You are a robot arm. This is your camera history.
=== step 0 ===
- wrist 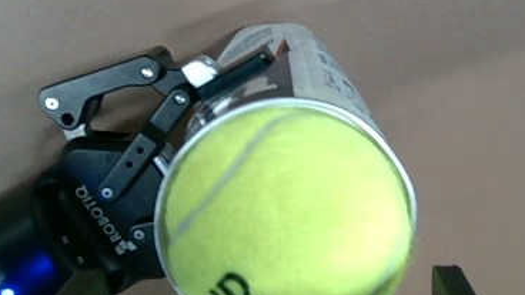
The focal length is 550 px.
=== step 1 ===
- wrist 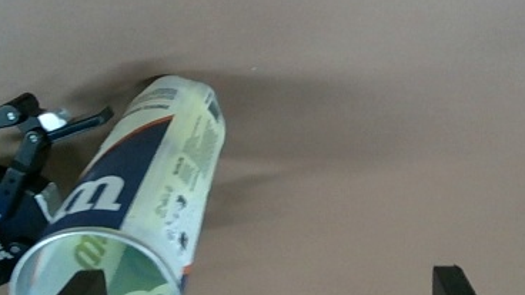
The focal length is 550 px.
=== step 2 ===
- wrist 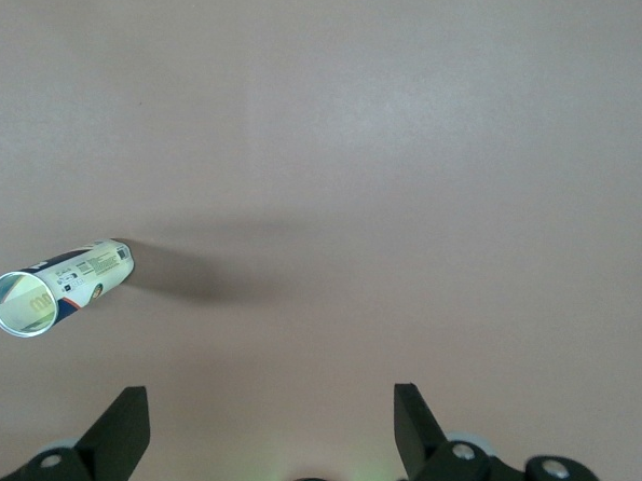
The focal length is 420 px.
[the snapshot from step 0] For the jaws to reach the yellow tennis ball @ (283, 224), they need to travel 4 mm right, 16 mm up and 1 mm forward.
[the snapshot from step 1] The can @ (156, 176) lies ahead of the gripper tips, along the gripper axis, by 124 mm.
